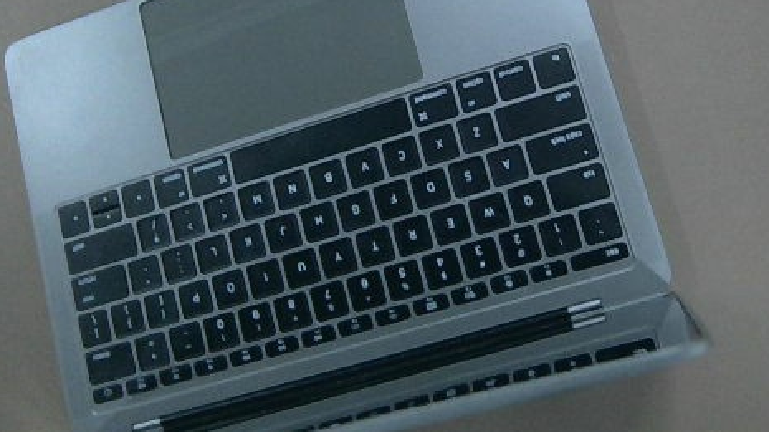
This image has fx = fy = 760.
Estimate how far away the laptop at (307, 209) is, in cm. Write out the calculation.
Real size ≈ 30.3 cm
Opposite edges: (47, 296), (617, 106)
Apparent size = sqrt((617 - 47)^2 + (296 - 106)^2) = 601 px
Distance from the camera = focal length * real size / apparent size = 760 * 30.3 / 601 = 38.3 cm
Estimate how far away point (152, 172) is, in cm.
38.6
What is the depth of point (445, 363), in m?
0.344
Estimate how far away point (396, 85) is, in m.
0.368
